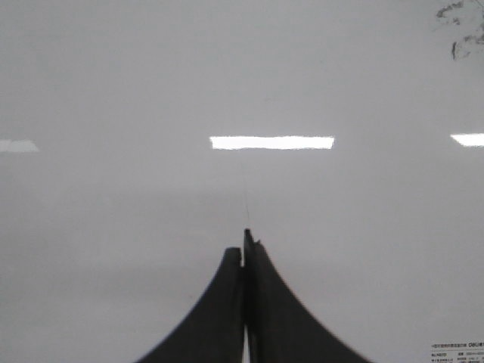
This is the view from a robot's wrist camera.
Q: Does the small printed label lie closer than 0.2 metres to the tips of the claw? Answer yes or no.
A: No
